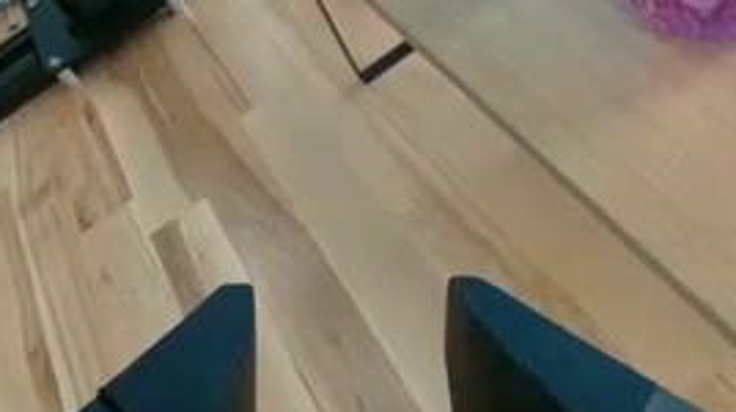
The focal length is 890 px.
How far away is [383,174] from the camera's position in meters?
0.521

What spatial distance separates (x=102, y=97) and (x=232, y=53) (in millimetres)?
113

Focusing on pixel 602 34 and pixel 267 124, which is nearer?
pixel 602 34

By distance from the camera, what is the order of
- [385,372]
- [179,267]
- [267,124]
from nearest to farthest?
1. [385,372]
2. [179,267]
3. [267,124]

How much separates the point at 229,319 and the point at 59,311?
50.1 centimetres

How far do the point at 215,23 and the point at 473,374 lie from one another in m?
0.611

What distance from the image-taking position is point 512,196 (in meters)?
0.480

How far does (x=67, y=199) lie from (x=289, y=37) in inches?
7.73

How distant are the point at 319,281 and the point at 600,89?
0.745 feet

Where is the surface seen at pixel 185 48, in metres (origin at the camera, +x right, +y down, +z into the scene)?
(-0.141, -0.122, 0.670)

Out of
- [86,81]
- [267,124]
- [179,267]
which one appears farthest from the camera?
[86,81]

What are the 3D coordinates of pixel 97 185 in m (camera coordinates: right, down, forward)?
(-0.192, -0.015, 0.612)

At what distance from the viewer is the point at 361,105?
561 mm

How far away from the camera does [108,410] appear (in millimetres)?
70

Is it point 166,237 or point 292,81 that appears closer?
point 166,237

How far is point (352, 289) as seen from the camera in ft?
1.584

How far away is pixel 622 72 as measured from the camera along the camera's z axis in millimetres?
308

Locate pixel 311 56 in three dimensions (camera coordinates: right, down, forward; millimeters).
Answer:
(-40, -103, 607)

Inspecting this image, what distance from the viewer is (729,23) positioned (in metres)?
0.287

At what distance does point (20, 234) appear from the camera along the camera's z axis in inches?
24.19

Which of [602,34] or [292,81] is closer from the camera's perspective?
[602,34]

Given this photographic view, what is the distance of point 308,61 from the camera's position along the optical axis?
1.982ft

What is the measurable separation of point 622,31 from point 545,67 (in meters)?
0.028
